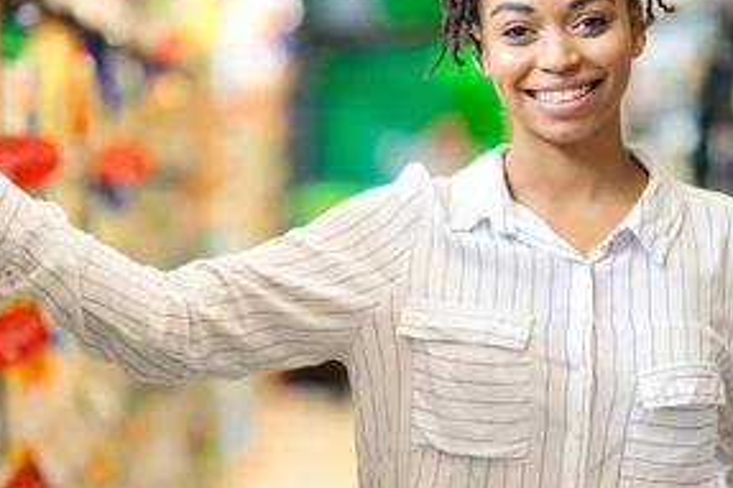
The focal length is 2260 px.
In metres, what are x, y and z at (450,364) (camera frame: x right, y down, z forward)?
(0.10, 0.14, 2.72)

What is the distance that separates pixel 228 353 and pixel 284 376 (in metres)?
17.1

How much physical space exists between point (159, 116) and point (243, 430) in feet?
19.3

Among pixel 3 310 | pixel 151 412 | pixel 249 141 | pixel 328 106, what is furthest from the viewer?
pixel 328 106

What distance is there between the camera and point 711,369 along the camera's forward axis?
2.71 meters

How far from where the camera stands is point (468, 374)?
8.90 feet

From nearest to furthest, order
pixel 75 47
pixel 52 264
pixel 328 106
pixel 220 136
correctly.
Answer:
pixel 52 264, pixel 75 47, pixel 220 136, pixel 328 106

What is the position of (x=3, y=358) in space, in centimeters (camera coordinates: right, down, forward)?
(-67, 21, 421)

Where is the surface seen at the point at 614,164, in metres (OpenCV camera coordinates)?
(0.30, -0.10, 2.77)

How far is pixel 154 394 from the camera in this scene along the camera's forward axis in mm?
8405

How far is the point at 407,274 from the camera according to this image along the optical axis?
9.08 ft

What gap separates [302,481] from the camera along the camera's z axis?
13551mm

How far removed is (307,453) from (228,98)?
8.69 feet

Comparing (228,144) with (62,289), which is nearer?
(62,289)

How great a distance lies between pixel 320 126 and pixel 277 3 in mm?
6453

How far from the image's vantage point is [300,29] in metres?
25.4

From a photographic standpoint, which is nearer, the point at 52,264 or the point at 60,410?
the point at 52,264

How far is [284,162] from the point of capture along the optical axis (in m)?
23.2

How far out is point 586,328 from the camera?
8.82ft

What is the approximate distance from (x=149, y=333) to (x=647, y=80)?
31.0 ft

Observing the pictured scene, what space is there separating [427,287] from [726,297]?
1.22ft

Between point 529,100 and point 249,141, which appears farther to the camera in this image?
point 249,141

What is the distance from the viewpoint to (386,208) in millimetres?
2786
